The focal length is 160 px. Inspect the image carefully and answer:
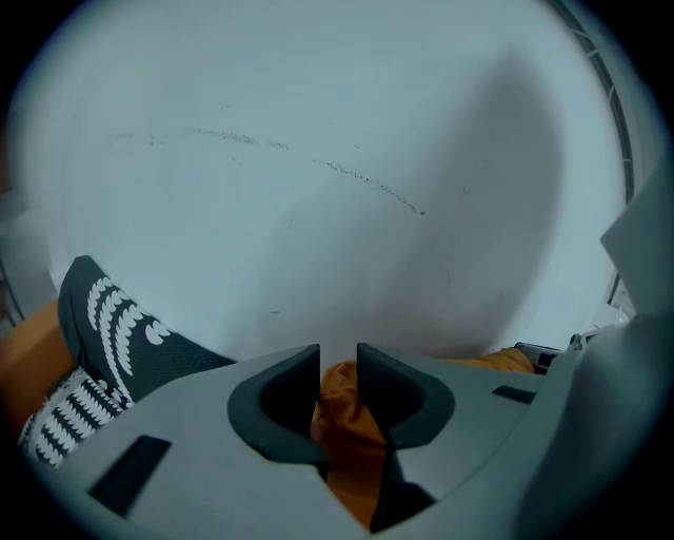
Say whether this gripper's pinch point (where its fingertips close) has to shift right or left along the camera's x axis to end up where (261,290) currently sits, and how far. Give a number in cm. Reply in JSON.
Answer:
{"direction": "left", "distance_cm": 8.7}

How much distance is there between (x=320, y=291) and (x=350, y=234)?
0.205ft

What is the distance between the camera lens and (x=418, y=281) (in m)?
0.153

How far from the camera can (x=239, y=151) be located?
108 mm

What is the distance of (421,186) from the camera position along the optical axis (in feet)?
0.397

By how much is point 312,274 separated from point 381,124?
0.146m

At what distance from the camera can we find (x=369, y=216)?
0.430ft

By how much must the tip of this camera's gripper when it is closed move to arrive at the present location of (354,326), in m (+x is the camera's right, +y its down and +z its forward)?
(0.011, 0.013, 0.062)

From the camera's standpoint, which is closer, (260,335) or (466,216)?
(466,216)

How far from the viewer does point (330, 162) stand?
11.5cm

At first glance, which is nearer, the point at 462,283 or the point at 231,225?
the point at 231,225

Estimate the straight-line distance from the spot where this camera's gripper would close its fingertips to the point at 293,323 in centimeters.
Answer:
8.4

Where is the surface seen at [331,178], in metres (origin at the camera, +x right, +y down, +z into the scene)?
(-0.005, -0.072, 0.120)

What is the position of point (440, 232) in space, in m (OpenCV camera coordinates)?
(0.099, -0.033, 0.135)

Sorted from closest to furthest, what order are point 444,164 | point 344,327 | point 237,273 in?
point 444,164 → point 237,273 → point 344,327

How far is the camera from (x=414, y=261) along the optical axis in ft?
0.477

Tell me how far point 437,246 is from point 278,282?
0.526 ft

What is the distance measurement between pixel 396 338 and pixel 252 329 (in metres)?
0.178

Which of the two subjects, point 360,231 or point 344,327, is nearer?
point 360,231

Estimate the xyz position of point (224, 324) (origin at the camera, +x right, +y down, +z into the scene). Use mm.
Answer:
(-144, 73, 173)

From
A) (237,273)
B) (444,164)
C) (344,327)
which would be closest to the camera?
(444,164)

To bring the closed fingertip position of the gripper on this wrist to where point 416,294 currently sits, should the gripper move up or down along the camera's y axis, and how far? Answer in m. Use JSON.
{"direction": "up", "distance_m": 0.024}

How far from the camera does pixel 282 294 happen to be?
0.157 m

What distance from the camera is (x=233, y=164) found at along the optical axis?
4.39 inches

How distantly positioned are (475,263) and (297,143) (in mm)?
214

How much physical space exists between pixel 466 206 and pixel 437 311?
0.121 metres

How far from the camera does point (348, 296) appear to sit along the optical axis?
15.8 cm
